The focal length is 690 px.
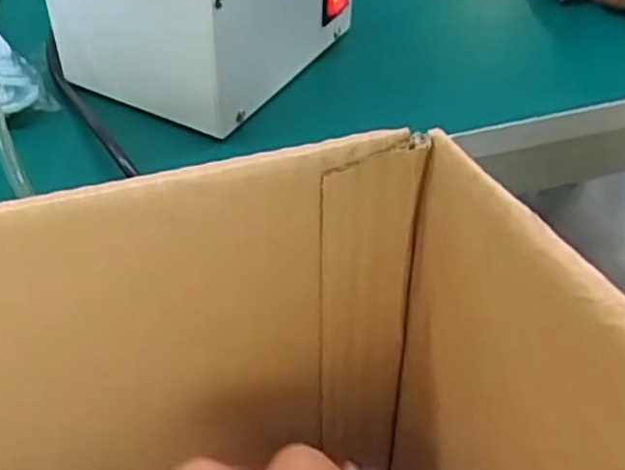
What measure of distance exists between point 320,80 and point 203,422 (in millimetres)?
258

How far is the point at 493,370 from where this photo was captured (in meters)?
0.213

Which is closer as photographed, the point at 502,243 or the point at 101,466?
the point at 502,243

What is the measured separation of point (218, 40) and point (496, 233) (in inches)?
8.14

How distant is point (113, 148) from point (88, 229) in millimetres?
179

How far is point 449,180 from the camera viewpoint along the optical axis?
206 millimetres

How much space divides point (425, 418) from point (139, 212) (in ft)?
0.475

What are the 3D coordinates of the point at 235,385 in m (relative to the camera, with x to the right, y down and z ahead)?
(-0.029, 0.057, 0.262)

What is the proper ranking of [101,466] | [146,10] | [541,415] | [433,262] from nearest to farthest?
[541,415] < [433,262] < [101,466] < [146,10]

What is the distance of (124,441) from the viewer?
0.868ft

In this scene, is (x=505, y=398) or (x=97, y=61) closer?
(x=505, y=398)

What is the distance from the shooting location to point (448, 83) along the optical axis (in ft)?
1.702

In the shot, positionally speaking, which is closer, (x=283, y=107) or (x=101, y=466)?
(x=101, y=466)

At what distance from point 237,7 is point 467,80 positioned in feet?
0.754

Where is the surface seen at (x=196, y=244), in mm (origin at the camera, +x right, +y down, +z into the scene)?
(-36, 3, 208)

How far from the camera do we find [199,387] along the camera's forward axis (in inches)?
10.11

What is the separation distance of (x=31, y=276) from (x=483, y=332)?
13.4 cm

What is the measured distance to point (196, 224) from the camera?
0.202m

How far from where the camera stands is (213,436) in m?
0.278

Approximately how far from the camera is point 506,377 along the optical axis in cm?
20.7

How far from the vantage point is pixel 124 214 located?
0.631 feet

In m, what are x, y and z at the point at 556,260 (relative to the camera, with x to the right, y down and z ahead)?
(0.057, 0.006, 0.172)

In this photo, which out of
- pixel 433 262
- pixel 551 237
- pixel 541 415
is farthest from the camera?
pixel 433 262
